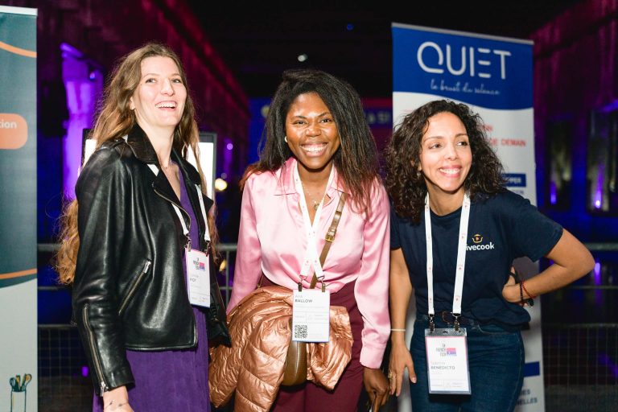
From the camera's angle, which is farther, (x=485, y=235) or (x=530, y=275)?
(x=530, y=275)

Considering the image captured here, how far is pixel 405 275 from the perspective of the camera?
2.45 m

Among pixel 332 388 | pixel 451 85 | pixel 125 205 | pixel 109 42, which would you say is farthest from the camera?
pixel 109 42

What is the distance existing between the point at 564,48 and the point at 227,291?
10.7 metres

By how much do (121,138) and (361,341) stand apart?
1166 mm

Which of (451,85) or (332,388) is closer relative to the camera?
(332,388)

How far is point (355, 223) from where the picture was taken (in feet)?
7.26

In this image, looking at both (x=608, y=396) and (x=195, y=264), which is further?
(x=608, y=396)

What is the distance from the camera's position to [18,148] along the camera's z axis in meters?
2.98

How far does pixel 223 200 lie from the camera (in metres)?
17.4

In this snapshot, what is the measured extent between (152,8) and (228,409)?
22.4 feet

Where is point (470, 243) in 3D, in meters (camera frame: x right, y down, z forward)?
(0.61, 0.14, 2.21)

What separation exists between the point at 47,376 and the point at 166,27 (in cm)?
555

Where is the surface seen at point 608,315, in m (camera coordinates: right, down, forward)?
(3.61, 1.32, 7.02)

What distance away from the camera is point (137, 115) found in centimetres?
193

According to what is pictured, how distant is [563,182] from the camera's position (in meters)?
13.3

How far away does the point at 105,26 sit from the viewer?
667 cm

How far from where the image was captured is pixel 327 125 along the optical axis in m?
2.23

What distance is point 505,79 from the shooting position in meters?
3.84

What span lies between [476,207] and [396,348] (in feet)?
2.16

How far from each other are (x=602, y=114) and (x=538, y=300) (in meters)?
9.11

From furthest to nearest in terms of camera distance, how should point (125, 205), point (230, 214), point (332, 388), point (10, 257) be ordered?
point (230, 214) > point (10, 257) > point (332, 388) > point (125, 205)

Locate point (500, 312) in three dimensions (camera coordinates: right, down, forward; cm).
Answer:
(74, 41, 224)
